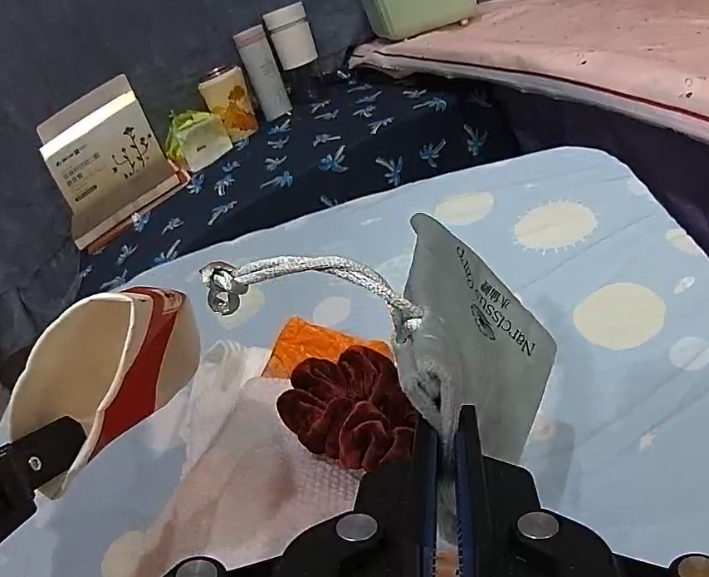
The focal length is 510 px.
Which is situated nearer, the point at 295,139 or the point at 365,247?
the point at 365,247

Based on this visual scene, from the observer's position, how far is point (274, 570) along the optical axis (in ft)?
0.225

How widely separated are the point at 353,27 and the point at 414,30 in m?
0.180

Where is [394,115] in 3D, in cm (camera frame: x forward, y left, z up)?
(77.8, -5.7, 27.0)

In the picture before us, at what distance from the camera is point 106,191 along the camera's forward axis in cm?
89.6

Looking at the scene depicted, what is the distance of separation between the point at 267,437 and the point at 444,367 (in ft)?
0.557

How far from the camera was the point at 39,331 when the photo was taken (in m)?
0.915

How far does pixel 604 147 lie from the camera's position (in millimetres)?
687

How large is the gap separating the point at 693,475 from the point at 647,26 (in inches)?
27.32

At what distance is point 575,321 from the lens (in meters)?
0.283

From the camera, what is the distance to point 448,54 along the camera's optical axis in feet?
2.364

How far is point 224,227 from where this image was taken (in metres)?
0.677

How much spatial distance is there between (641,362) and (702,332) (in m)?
0.042

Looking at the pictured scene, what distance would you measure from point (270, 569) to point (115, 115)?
98.1 centimetres

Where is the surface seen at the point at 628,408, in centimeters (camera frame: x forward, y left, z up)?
(22.5, -13.4, -6.0)

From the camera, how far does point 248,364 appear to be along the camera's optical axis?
34.4 cm

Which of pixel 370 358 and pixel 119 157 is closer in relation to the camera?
pixel 370 358

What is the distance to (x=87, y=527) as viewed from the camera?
29.9 centimetres

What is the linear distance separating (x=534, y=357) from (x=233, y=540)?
0.159 meters

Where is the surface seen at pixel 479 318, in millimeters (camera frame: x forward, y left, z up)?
(132, -33, -8)

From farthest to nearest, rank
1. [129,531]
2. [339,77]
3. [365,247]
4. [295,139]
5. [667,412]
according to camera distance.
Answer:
[339,77]
[295,139]
[365,247]
[129,531]
[667,412]

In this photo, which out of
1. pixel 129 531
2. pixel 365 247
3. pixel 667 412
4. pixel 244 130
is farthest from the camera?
pixel 244 130

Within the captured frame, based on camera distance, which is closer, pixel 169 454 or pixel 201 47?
pixel 169 454
